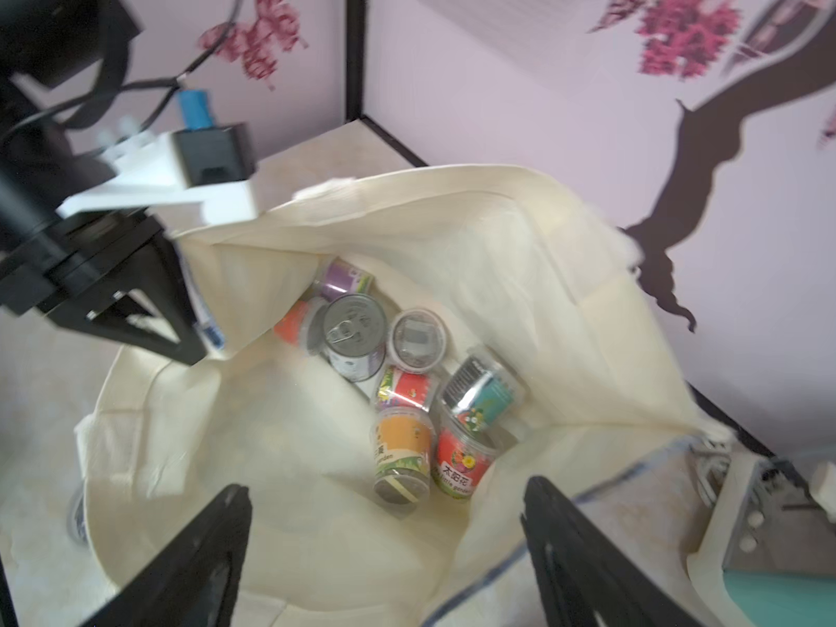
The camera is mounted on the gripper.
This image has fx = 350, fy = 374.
In this image, is the can @ (x=356, y=316) less than 0.17 m from the tips of the fingers?
Answer:
no
